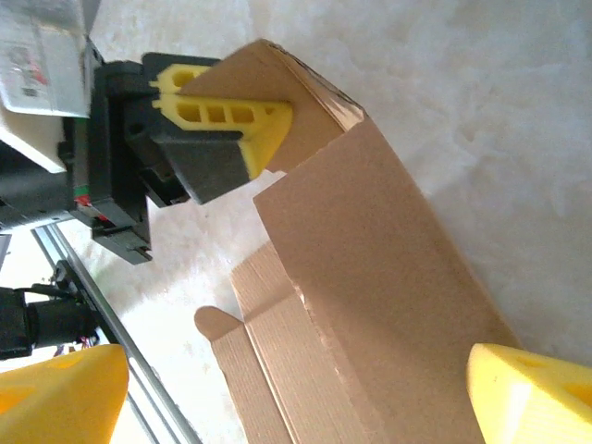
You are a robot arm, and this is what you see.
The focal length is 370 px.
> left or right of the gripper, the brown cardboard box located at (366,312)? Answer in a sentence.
For alignment with the brown cardboard box located at (366,312), the direction of travel is right.
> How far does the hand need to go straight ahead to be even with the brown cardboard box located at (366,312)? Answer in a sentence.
The fingertips would draw even with the brown cardboard box located at (366,312) after a forward move of 20 mm.
